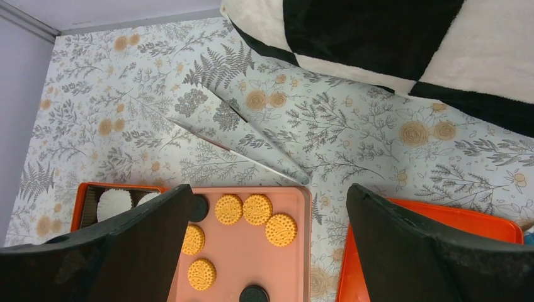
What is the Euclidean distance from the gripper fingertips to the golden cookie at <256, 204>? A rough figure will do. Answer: 0.28 meters
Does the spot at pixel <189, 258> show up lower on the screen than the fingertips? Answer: yes
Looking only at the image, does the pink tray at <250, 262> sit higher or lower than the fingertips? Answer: lower
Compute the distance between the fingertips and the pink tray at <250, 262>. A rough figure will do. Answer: 0.32 meters
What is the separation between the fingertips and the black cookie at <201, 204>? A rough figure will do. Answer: 0.33 meters
